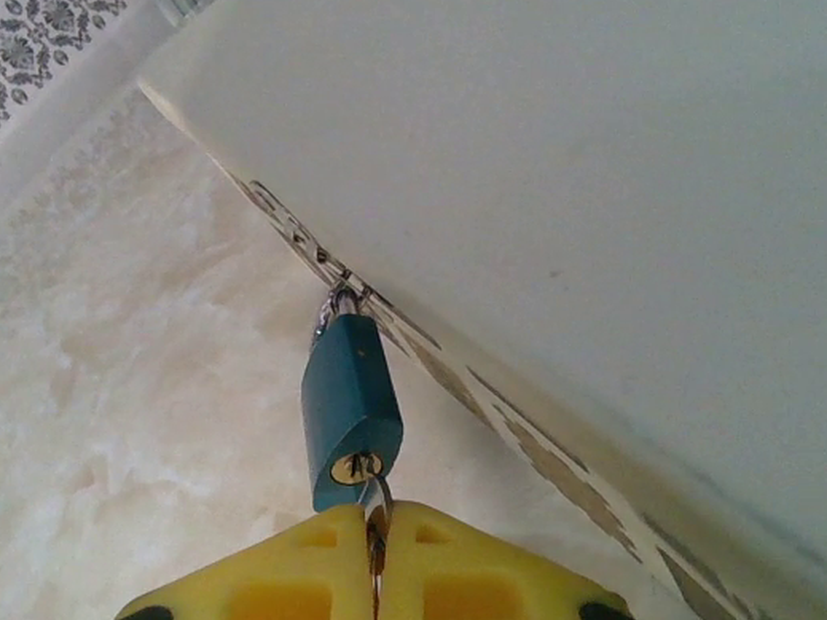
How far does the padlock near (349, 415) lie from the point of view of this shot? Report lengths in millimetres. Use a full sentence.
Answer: Seen from the camera, the padlock near (349, 415) lies at a depth of 94 millimetres.
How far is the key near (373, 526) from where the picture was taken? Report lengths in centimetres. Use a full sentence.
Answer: The estimated depth of the key near (373, 526) from the camera is 8.3 centimetres.
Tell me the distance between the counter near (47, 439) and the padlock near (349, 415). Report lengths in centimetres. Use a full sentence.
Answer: The direct distance between the counter near (47, 439) and the padlock near (349, 415) works out to 19.9 centimetres.
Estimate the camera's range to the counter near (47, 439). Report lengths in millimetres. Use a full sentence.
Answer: From the viewpoint of this photo, the counter near (47, 439) is 246 millimetres away.
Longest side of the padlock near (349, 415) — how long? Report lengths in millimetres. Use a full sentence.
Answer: In the real world, the longest dimension of the padlock near (349, 415) is about 37 millimetres.
